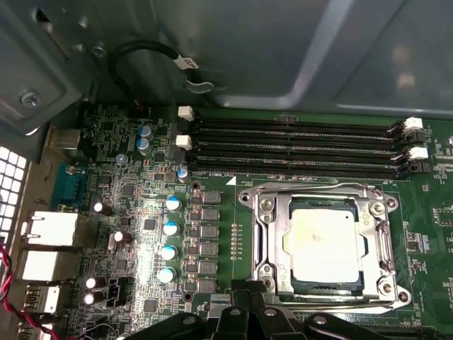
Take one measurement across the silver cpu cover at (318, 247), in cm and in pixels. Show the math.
Real size ≈ 8.3 cm
Endpoints: (253, 247), (391, 248)
Apparent size = √((391 - 253)² + (248 - 247)²) = 138 px
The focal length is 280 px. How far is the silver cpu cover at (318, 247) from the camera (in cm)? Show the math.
Distance from the camera = focal length · real size / apparent size = 280 · 8.3 / 138 = 16.8 cm
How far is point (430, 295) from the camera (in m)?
0.165
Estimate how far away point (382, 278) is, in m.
0.161
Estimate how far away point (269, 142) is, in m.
0.187
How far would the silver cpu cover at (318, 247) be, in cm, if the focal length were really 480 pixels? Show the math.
Distance from the camera = focal length · real size / apparent size = 480 · 8.3 / 138 = 28.9 cm
